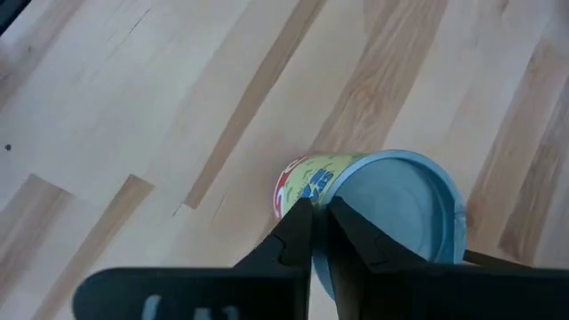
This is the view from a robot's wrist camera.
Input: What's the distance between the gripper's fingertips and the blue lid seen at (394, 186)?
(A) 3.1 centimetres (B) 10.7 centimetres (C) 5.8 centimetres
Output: A
